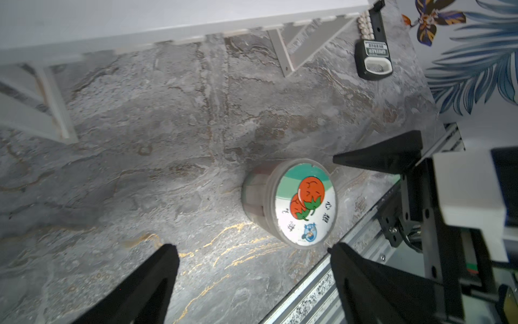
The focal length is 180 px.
How far in the gripper's pointing direction does the tub at column 302, row 202 lie beyond the fingertips in cm? Just the number. 7.7
What lateral offset separates the tub at column 302, row 202 from the gripper's fingertips in cm? 4.7 right
